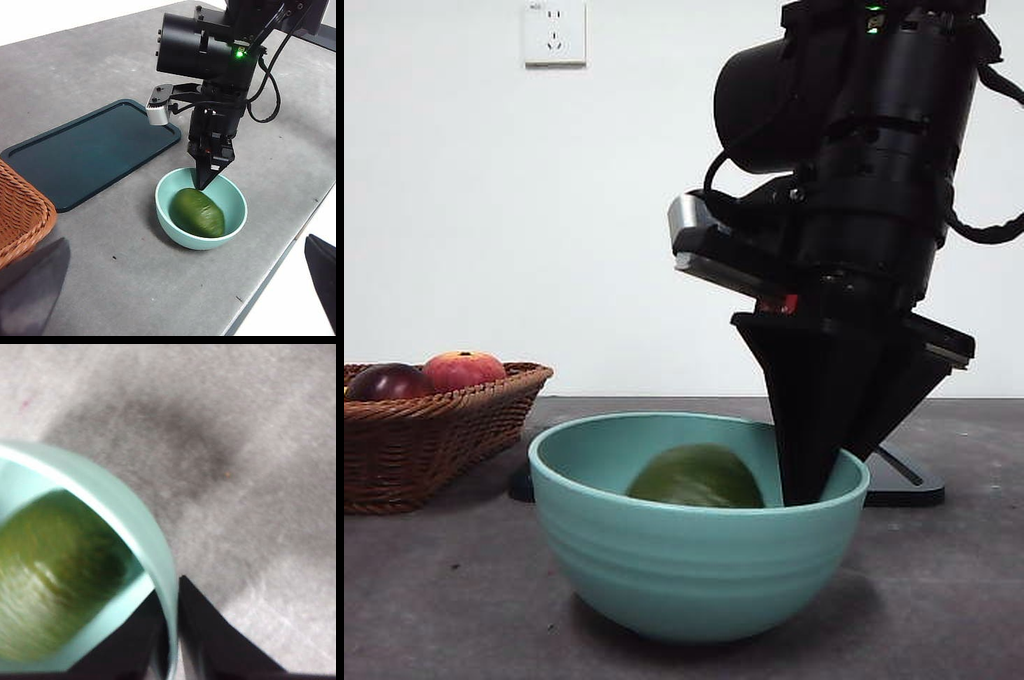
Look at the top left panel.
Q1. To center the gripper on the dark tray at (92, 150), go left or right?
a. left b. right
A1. a

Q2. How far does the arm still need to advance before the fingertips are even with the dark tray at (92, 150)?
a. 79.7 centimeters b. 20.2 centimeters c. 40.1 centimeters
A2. c

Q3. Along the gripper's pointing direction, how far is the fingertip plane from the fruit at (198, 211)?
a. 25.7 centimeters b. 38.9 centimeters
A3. a

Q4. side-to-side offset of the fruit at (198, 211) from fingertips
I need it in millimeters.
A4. Right 11 millimeters

